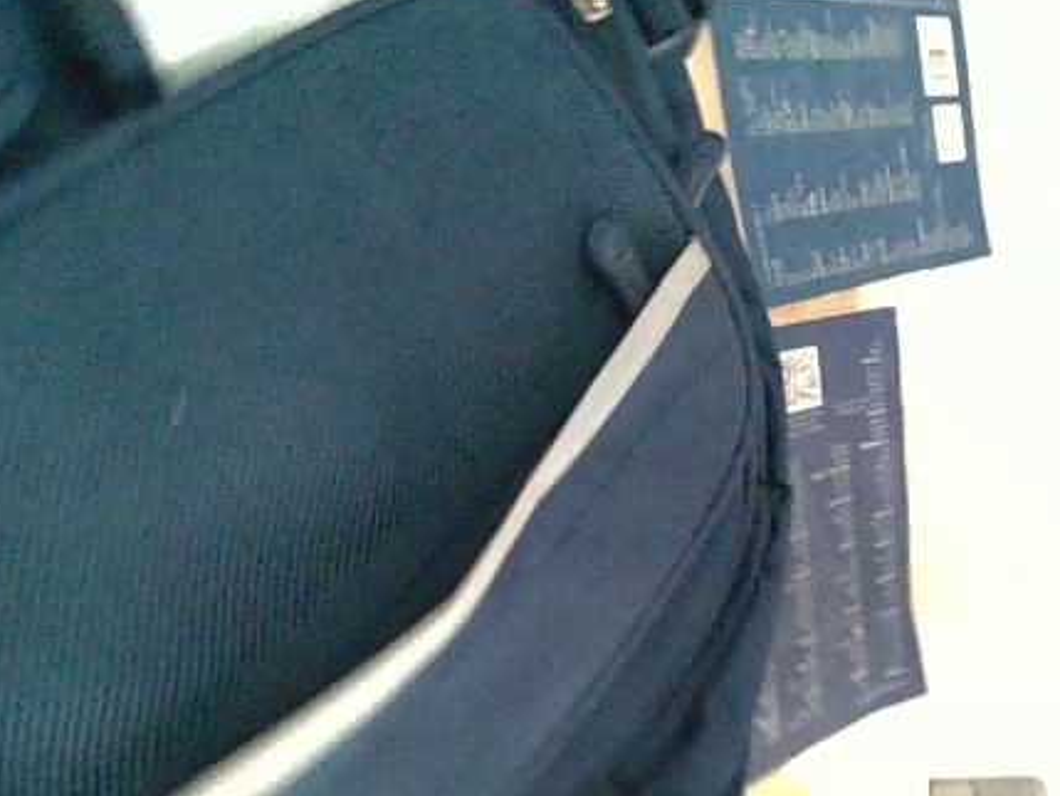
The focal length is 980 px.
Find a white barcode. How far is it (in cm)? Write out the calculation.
Pixel: (801, 364)
Edge pixels: (799, 350), (804, 409)
Size in pixels = sqrt((804 - 799)**2 + (409 - 350)**2) = 59 px
Actual size ~ 2.4 cm
Distance = focal length * actual size / size in pixels = 980 * 2.4 / 59 = 39.9 cm
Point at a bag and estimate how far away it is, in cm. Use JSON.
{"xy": [334, 376], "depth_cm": 21.0}
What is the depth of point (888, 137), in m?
0.428
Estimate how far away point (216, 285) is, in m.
0.193
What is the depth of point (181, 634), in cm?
19.3
